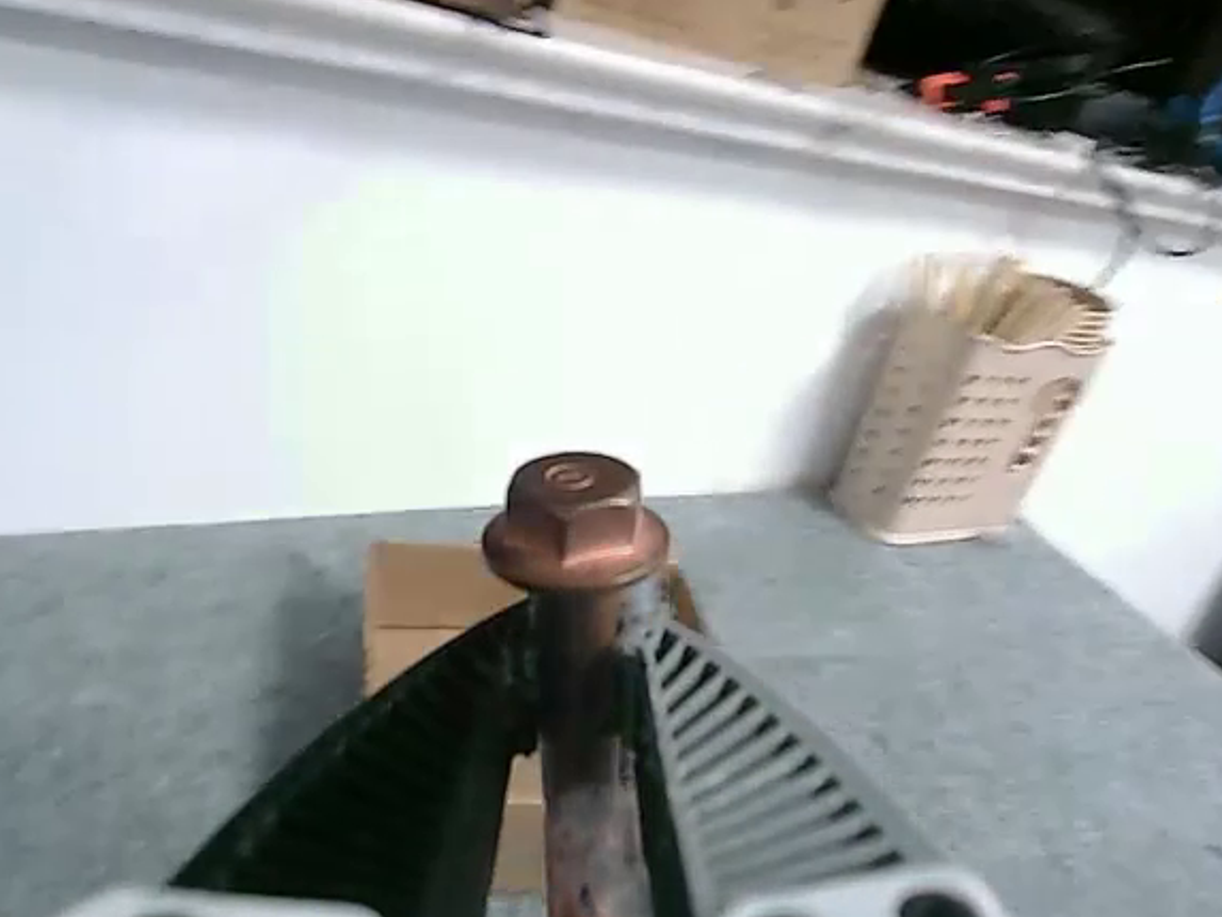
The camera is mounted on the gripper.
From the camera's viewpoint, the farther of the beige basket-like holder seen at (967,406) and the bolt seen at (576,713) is the beige basket-like holder.
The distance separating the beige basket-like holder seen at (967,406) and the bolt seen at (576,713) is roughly 57.0 cm.
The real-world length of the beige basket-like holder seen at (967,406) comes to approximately 21.0 cm.
